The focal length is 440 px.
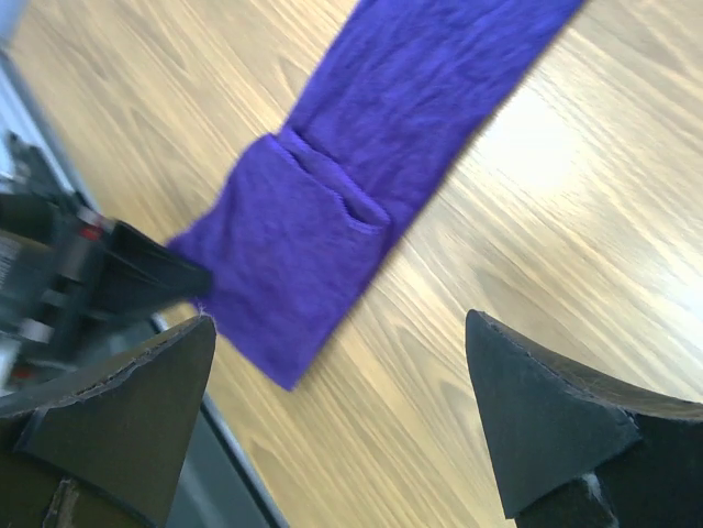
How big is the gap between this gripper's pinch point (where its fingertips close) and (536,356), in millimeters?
68

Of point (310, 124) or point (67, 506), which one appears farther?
point (310, 124)

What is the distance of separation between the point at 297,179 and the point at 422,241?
0.352ft

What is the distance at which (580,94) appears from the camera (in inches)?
9.24

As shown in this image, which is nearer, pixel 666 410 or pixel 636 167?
pixel 666 410

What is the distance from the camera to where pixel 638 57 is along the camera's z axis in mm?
221

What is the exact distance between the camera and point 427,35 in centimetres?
27.2

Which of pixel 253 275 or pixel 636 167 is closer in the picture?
pixel 636 167

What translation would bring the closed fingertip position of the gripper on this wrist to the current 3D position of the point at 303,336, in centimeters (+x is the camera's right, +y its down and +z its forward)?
(-3.2, 3.2, 17.5)

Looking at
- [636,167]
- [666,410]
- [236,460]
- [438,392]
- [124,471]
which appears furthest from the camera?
[236,460]

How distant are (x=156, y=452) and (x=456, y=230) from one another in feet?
0.694

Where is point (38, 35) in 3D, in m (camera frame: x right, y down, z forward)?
(-0.358, -0.263, 0.489)

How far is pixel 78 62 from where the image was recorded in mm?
455

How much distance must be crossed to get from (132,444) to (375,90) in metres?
0.260

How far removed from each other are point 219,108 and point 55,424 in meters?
0.338

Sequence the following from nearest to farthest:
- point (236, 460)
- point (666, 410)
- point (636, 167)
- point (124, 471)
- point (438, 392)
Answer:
1. point (666, 410)
2. point (124, 471)
3. point (636, 167)
4. point (438, 392)
5. point (236, 460)

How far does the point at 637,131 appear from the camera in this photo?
223 millimetres

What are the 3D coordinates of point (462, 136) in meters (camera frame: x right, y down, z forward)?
(0.067, -0.080, 0.265)

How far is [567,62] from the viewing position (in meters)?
0.237

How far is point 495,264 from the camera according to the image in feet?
0.855

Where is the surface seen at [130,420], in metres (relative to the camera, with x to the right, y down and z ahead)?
(-0.049, 0.033, 0.094)

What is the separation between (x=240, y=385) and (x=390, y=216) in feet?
0.640

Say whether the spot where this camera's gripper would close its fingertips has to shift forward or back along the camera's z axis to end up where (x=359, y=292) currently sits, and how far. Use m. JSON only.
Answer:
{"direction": "forward", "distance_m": 0.154}

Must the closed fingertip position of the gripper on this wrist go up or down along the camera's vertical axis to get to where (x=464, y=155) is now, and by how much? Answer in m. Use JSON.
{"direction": "up", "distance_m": 0.088}

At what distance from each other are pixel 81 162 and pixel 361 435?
0.407m

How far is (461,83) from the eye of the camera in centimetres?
26.4

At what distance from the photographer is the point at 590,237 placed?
0.236m
